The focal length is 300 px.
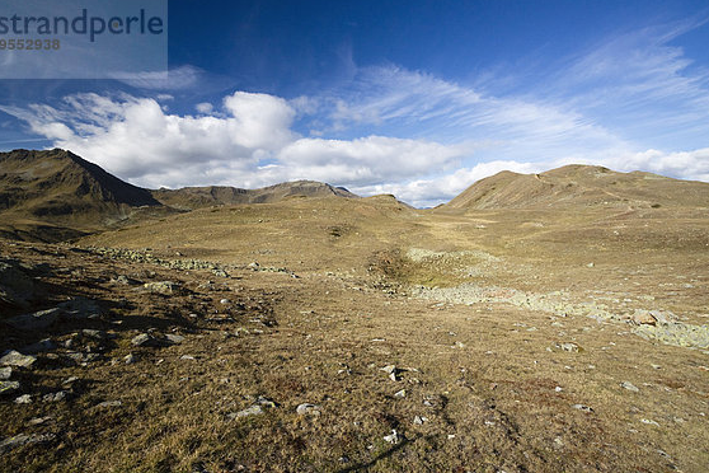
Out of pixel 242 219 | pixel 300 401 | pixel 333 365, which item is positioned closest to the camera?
pixel 300 401

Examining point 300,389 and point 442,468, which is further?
point 300,389

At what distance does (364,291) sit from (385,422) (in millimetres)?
19079

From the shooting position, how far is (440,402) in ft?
30.5

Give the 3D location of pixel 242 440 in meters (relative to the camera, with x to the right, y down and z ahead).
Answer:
(-2.53, 4.62, 6.81)

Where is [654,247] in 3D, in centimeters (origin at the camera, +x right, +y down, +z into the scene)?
(3801, 145, 3785)

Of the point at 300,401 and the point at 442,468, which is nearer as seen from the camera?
the point at 442,468

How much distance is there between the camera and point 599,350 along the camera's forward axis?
14.3m

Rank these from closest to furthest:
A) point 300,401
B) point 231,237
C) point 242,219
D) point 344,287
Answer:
point 300,401
point 344,287
point 231,237
point 242,219

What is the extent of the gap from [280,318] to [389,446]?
10.8 metres

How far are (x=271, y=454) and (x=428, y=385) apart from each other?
5773 millimetres

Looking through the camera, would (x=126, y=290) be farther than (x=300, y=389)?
Yes

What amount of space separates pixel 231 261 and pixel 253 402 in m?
33.7

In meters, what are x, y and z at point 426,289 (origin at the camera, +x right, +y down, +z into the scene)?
(7.74, 5.74, 32.34)

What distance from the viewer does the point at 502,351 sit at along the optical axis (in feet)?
45.8

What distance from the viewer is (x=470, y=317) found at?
20057 millimetres

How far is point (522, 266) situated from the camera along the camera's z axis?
36.9 m

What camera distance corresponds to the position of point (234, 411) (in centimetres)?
782

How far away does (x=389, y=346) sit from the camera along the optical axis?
1376cm

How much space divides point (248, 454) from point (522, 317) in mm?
19226

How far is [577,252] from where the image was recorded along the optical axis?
40.5 meters

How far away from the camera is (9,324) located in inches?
387

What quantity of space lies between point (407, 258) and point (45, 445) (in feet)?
137
